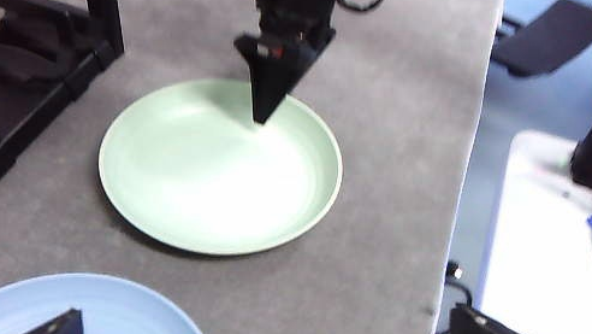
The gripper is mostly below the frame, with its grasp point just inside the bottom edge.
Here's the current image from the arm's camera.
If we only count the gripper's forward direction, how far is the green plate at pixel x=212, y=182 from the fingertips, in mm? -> 330 mm from the fingertips.
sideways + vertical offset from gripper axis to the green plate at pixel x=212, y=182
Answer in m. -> Go 0.047 m left and 0.066 m down.
